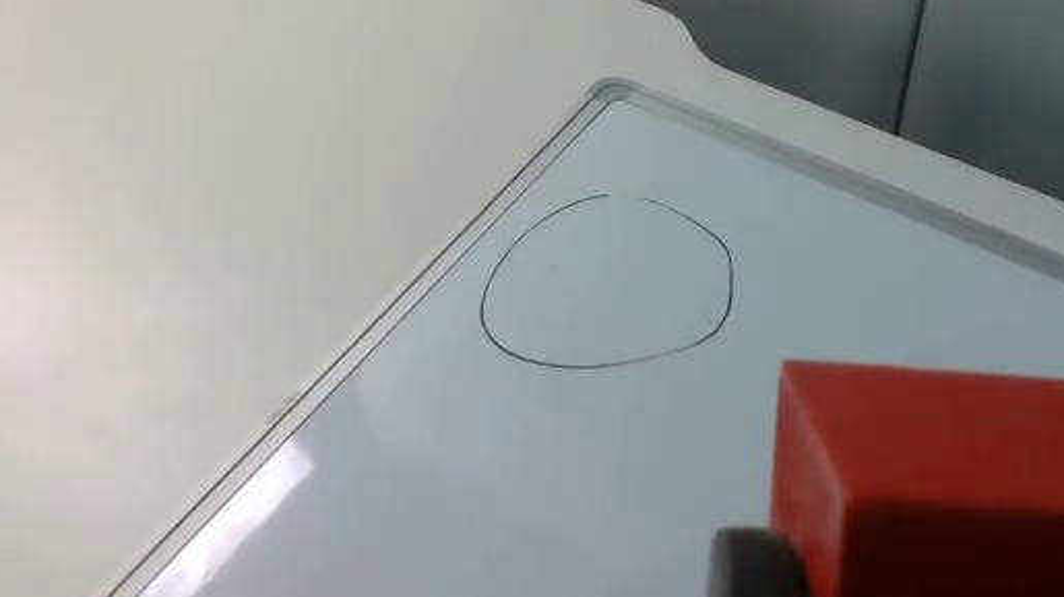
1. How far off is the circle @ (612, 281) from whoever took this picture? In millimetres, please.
around 671 millimetres
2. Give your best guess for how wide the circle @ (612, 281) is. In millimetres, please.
around 130 millimetres
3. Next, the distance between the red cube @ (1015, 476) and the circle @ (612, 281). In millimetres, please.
around 572 millimetres
